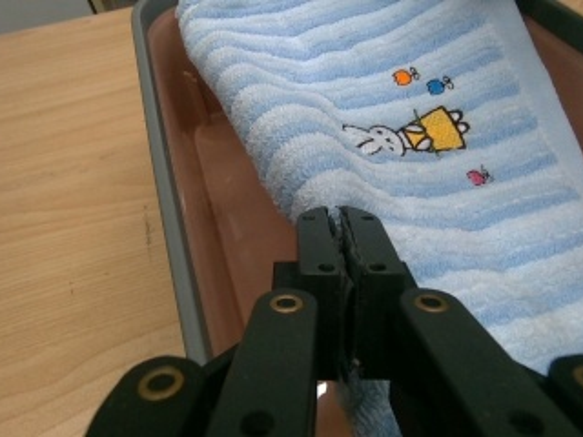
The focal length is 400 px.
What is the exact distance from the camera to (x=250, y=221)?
227 millimetres

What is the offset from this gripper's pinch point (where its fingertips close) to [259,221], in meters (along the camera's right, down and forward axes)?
(-0.028, -0.006, 0.113)

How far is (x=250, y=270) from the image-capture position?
0.208 metres

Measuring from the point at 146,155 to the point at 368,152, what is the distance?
0.159m

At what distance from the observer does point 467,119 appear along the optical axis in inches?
7.42

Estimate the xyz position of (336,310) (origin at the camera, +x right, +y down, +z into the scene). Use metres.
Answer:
(0.009, 0.019, 0.080)

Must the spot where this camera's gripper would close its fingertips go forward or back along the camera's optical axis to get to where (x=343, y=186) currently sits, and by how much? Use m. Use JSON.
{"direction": "forward", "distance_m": 0.021}

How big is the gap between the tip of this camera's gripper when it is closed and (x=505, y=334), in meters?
0.084

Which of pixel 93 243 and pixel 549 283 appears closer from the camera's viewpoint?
pixel 549 283

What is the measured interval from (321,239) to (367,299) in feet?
0.066

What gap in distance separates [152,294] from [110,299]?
0.072 ft

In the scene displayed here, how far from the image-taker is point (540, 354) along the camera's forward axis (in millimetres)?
141

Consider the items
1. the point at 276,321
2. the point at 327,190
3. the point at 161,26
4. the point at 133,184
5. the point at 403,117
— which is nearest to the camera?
the point at 276,321

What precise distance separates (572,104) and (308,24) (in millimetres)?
133

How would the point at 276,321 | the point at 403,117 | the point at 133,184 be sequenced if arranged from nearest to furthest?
1. the point at 276,321
2. the point at 403,117
3. the point at 133,184

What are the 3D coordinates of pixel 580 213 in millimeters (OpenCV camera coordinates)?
(128, -2, 173)

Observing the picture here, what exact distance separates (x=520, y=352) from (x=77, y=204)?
0.246m

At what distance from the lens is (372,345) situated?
8.0cm

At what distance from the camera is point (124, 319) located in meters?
0.199

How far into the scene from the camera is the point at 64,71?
33.2cm

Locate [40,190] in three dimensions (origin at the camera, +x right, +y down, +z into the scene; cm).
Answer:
(-16.2, -1.8, 25.4)

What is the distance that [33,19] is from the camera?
1.134 metres

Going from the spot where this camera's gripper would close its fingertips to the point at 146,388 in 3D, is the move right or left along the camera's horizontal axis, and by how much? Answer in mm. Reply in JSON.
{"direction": "left", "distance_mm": 30}

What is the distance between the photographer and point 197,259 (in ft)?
0.426

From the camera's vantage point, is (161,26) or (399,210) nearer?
(399,210)

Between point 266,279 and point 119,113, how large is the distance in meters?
0.184
